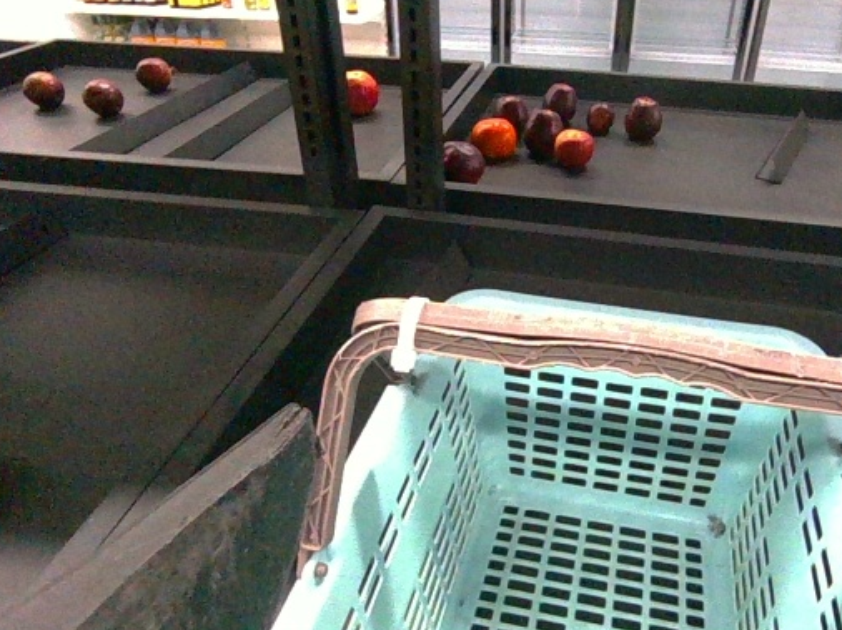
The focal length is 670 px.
- the orange fruit located at (493,135) grasp width: 0.088 m
- the basket camera depth: 0.571 m
- closer one (the orange fruit located at (493,135), the handle located at (538,339)): The handle
